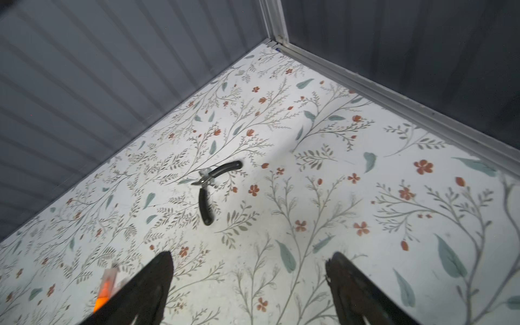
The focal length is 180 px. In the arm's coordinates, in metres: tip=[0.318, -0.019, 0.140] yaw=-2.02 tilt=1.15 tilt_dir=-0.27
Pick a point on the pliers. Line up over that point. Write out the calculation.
Pliers: at (204, 204)
Spot straight below the gripper: (295, 284)
Gap right in the picture ≈ -0.118 m
Gap up in the picture ≈ 0.098 m
Picture right, in the arm's axes = (cos(yaw), sin(yaw)) = (cos(-2.02), sin(-2.02)) = (-0.434, -0.901)
Picture up, in the arm's axes = (-sin(yaw), cos(yaw)) = (0.901, -0.434)
Move = gap right × picture right + gap up × picture up = -0.118 × (-0.434, -0.901) + 0.098 × (0.901, -0.434) = (0.140, 0.064) m
New position = tip + move = (0.318, -0.019) + (0.140, 0.064) = (0.458, 0.045) m
Distance to move = √(0.140² + 0.064²) = 0.154 m
Lined up already (within 0.02 m)? 0.154 ≥ 0.02, so no
